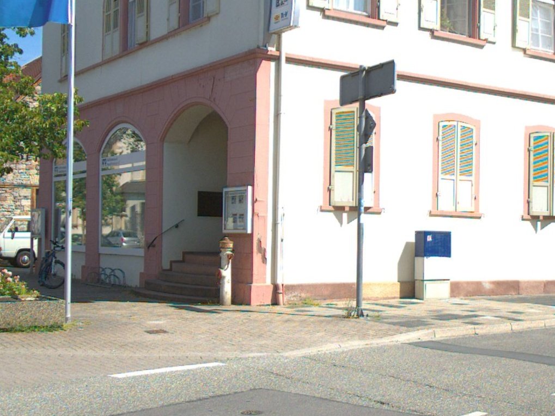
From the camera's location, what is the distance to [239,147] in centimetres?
1715

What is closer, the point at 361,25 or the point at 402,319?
the point at 402,319

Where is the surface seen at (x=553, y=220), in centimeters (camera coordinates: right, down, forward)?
(662, 28, 2074)

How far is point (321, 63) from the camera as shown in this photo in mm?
17320

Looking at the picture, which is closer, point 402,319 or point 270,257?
point 402,319

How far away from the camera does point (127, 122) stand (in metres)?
21.9

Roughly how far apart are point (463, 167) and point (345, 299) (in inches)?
165

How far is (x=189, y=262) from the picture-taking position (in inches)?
780

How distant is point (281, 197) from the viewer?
1680cm

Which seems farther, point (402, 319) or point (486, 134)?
point (486, 134)

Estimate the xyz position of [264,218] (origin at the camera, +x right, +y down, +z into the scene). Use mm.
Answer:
(-236, 192, 16633)

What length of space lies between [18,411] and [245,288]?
9242 mm

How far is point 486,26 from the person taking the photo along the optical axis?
775 inches

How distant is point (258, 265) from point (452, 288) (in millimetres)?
4893

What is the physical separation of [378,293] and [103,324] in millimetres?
6328

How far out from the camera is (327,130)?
1743 cm

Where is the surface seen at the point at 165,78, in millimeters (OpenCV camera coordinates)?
(-2528, -2780, 20168)

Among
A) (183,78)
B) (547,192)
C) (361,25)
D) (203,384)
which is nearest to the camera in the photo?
(203,384)

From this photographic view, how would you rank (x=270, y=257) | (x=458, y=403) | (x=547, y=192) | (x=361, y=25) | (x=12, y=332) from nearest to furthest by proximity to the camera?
1. (x=458, y=403)
2. (x=12, y=332)
3. (x=270, y=257)
4. (x=361, y=25)
5. (x=547, y=192)

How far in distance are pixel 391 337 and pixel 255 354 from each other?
2.37 m

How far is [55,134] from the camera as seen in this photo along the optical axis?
16270 mm

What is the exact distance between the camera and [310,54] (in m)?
17.2

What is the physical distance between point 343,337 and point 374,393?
4.09 m
